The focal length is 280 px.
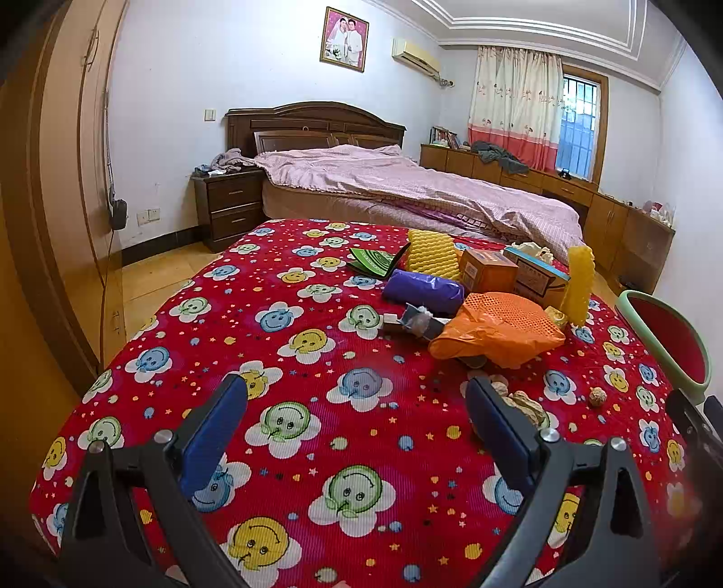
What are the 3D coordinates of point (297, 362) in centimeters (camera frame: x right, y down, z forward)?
(-4.3, 4.4, 18.8)

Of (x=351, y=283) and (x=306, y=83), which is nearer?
(x=351, y=283)

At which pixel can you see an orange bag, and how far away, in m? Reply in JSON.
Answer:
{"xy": [497, 329], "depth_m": 0.182}

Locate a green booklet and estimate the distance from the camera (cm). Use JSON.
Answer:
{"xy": [377, 261], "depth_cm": 32.6}

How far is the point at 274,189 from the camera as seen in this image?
5.238 ft

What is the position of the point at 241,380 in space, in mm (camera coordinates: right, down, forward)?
(-48, 33, 103)

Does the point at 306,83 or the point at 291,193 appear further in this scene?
the point at 306,83

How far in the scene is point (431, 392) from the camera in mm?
170

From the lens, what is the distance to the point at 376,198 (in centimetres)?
118.6

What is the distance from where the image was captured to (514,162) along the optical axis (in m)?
2.540

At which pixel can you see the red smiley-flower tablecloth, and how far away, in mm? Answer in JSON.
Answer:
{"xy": [316, 407], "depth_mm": 156}

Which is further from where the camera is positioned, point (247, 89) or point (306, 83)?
point (306, 83)

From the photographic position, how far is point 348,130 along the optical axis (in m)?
2.333

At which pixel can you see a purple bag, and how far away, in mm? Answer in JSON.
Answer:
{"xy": [424, 286], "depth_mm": 247}

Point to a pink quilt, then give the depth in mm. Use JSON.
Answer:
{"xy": [406, 185], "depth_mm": 1210}

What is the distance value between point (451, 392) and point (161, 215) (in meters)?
2.090

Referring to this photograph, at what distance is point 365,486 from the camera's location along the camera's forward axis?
0.375 ft

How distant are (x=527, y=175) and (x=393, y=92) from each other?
1789 mm

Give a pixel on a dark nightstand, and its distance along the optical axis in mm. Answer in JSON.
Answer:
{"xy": [227, 208], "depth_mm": 1587}

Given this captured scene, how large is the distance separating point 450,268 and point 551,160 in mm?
3443

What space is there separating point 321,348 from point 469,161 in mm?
3516

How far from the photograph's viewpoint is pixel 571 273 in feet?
0.710

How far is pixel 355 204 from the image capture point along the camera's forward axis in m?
1.213
